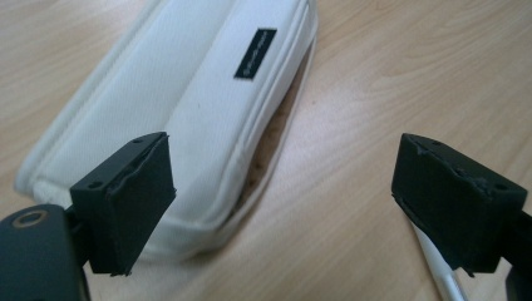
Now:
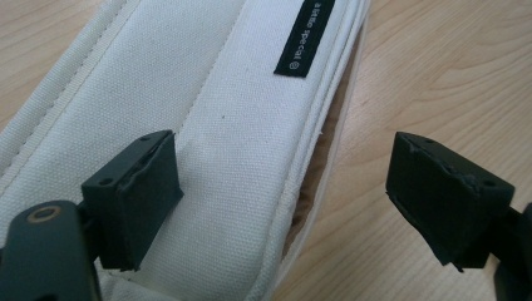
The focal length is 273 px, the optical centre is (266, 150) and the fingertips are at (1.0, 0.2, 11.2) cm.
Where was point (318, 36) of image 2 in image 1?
[262, 54]
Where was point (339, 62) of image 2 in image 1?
[279, 70]
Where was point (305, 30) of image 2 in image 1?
[256, 50]
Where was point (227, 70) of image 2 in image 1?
[204, 76]
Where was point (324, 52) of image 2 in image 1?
[267, 63]
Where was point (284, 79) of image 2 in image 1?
[239, 82]
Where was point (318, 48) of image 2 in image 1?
[262, 61]
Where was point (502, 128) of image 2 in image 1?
[421, 119]
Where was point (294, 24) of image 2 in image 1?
[249, 45]
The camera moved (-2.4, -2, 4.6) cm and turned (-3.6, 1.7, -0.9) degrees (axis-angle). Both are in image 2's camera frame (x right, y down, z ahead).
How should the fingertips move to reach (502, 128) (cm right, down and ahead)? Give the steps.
Match in image 1: (421, 119)
Lens distortion: small
Without the rotation = (421, 119) rotated by (3.6, -1.7, 0.9) degrees = (412, 104)
Parallax in x = 412 − 502 = -90 px
Pixels from centre = 412 − 266 = 146 px
Depth = (focal length × move right − pixels from centre × move ahead) / parallax = (273 × (-2.4) − 146 × 4.6) / (-90) = (-655.2 − 671.6) / (-90) = -1326.8 / (-90) = 14.7 cm
Right of the camera = (x − centre x) × depth / focal length = (502 − 266) × 14.7 / 273 = 12.7 cm
Down from the camera = (y − centre y) × depth / focal length = (128 − 150) × 14.7 / 273 = -1.2 cm
Offset = (right, down, depth) − fingertips = (12.7, -1.2, 14.7) − (1.0, 0.2, 11.2) = (11.7, -1.4, 3.5) cm
Between the fingers? no
